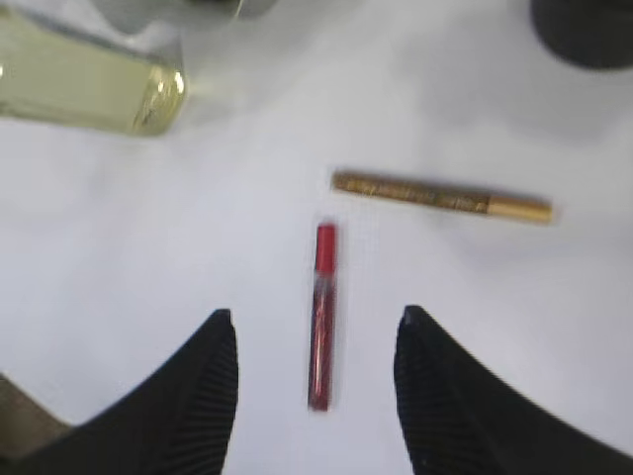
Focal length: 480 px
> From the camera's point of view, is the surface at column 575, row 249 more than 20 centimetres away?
Yep
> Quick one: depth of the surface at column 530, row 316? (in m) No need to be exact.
Roughly 0.28 metres.
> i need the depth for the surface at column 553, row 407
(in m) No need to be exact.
Looks like 0.28 metres.
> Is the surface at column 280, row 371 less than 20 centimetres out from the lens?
Nope
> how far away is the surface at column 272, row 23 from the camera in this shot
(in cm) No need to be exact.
I'd say 34 centimetres.
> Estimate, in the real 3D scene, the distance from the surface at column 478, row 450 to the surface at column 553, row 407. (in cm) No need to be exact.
It's about 25 centimetres.
